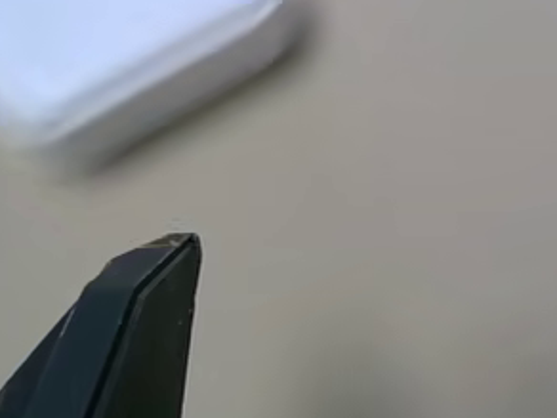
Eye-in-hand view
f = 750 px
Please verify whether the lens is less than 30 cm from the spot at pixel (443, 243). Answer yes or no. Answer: Yes.
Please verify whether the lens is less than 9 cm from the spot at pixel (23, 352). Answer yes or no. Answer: No.
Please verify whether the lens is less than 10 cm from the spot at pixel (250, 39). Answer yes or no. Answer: No.
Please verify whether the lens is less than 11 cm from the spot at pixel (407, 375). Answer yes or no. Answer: No.
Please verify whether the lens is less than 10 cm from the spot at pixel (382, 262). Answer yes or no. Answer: No.
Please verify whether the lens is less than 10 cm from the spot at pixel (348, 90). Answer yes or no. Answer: No.
